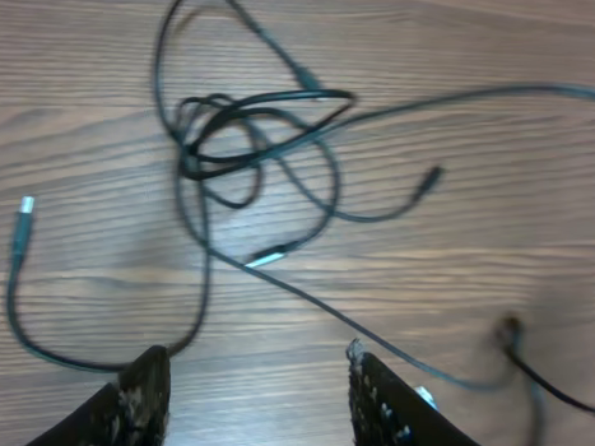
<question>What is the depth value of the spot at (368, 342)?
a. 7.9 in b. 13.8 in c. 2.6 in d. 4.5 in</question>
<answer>b. 13.8 in</answer>
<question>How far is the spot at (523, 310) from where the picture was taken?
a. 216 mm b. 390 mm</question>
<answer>b. 390 mm</answer>
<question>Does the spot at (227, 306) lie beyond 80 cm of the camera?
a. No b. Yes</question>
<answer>a. No</answer>
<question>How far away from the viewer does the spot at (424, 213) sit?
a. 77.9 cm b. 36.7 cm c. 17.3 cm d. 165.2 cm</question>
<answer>b. 36.7 cm</answer>
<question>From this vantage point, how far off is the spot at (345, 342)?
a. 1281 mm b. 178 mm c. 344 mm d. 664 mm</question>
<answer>c. 344 mm</answer>
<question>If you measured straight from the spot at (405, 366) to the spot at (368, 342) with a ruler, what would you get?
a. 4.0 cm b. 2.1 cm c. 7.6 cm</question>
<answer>a. 4.0 cm</answer>
